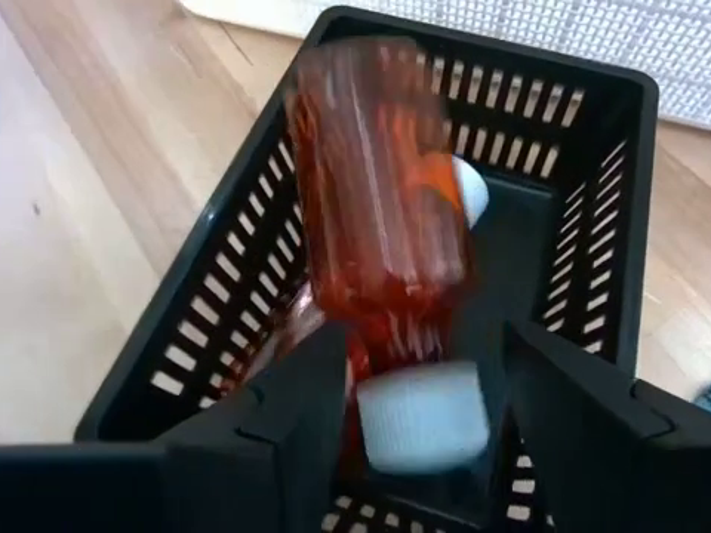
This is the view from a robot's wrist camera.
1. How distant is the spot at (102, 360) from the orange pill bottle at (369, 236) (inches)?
around 4.7 in
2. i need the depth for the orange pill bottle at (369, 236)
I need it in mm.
around 103 mm
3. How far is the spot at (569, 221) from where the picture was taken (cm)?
around 17.4 cm
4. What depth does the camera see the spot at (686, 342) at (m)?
around 0.161 m
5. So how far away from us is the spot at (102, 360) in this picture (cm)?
around 17.2 cm
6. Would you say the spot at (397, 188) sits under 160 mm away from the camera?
yes
